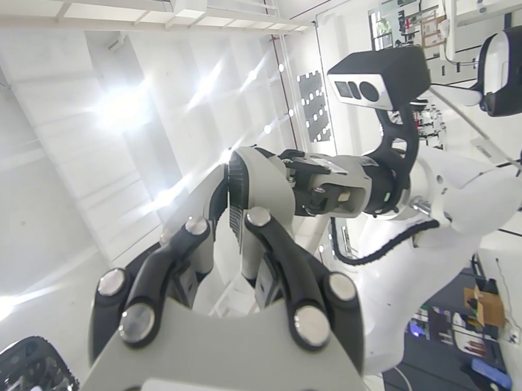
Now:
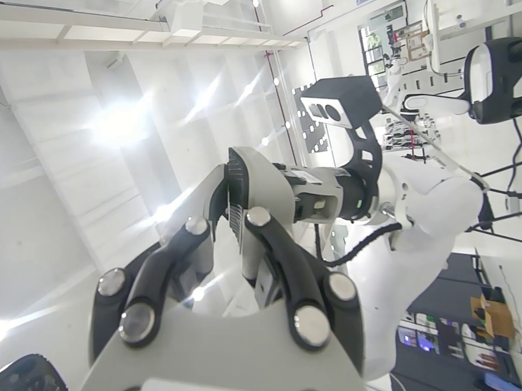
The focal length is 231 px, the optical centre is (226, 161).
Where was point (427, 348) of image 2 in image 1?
[416, 334]
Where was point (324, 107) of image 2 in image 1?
[358, 85]
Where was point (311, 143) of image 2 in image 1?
[314, 132]
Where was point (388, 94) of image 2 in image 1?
hidden
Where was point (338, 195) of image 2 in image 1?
[366, 187]
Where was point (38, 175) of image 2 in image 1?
[40, 158]
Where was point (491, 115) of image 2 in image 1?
[504, 107]
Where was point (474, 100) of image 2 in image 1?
[487, 91]
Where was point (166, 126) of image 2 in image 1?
[168, 111]
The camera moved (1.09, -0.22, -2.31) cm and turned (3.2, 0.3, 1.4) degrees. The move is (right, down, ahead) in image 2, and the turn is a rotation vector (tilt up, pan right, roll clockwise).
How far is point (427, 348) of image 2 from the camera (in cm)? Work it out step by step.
Same point in image 1: (416, 334)
Lens distortion: small
Corrected for the turn = (416, 334) rotated by (-3.2, -0.3, -1.4) degrees = (427, 349)
Disparity in y = 349 − 348 = 1 px, too small to triangulate
Depth by eye ≈ 397.8 cm
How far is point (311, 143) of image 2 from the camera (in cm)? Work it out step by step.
Same point in image 1: (314, 132)
Lens distortion: small
Corrected for the turn = (314, 132) rotated by (-3.2, -0.3, -1.4) degrees = (312, 143)
Disparity in x = 312 − 311 = 1 px, too small to triangulate
Depth by eye ≈ 732.0 cm
